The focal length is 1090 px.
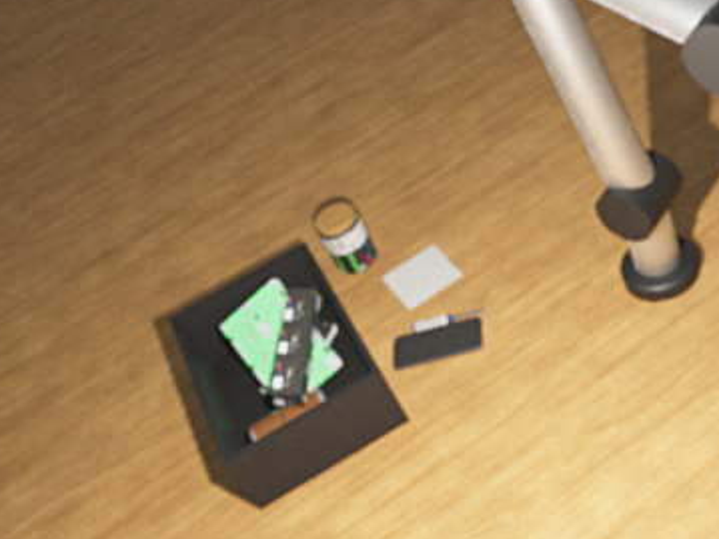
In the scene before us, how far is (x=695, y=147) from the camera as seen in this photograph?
74.04 inches

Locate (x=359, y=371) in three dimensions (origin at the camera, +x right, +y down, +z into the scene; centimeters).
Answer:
(0.1, 16.8, 180.7)

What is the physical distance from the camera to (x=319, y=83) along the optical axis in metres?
2.526

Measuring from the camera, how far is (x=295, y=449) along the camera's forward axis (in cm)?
164.0

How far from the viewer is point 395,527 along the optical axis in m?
1.557

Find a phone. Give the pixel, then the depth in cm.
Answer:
(437, 343), 177.4 cm

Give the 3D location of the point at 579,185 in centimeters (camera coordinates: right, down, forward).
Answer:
(39.4, -15.2, 192.9)

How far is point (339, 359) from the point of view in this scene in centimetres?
184.6

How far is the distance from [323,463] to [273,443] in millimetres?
98

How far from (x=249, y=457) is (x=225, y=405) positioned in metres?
0.251

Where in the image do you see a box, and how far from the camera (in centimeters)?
(297, 347), 170.9 centimeters

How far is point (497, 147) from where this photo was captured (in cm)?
210.3

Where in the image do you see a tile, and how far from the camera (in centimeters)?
[421,277], 191.5 centimeters

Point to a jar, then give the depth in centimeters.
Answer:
(345, 239), 193.3 centimeters

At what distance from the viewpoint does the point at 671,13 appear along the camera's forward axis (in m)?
1.171

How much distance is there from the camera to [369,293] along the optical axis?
1941 millimetres

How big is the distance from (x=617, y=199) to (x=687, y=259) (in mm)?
196

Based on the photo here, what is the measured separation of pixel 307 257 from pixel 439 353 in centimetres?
29.3
